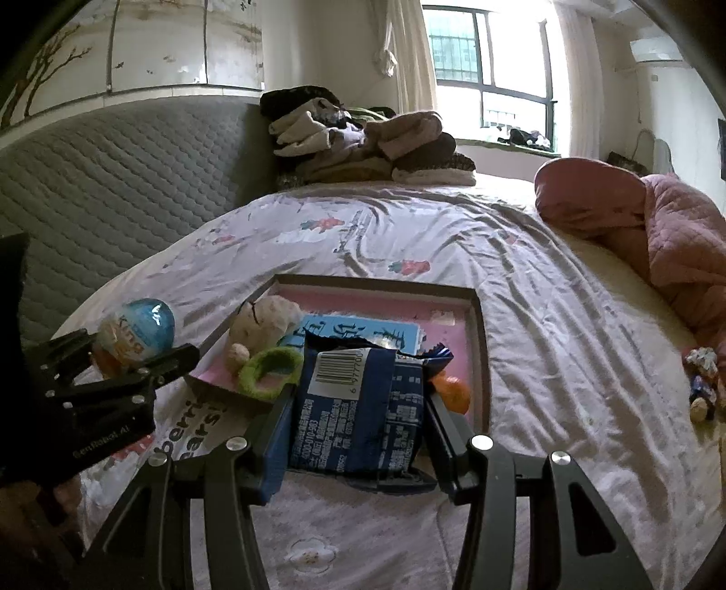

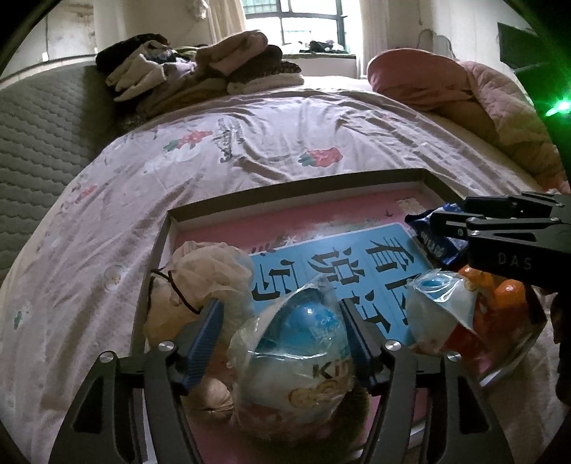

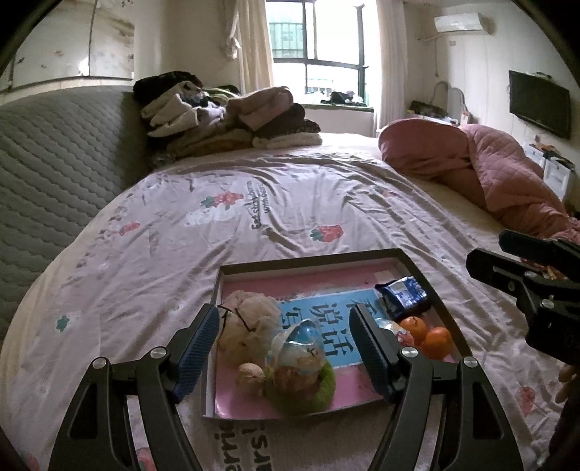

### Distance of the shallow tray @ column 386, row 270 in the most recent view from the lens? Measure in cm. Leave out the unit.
34.5

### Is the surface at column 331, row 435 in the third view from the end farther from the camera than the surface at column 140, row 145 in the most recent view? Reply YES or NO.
NO

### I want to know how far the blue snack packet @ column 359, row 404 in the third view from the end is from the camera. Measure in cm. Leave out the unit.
9.7

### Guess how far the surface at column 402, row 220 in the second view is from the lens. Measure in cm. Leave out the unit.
20.0

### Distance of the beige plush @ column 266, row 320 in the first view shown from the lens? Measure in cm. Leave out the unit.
30.5

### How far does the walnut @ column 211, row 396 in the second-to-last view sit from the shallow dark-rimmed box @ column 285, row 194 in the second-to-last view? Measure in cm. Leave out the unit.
18.6

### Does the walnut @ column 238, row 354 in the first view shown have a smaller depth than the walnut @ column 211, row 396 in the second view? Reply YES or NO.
NO

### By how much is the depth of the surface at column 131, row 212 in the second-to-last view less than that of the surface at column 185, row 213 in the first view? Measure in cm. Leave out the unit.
54.8

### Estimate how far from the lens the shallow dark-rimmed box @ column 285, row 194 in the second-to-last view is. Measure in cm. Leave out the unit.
21.7

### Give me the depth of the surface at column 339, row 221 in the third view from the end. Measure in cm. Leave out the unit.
66.6

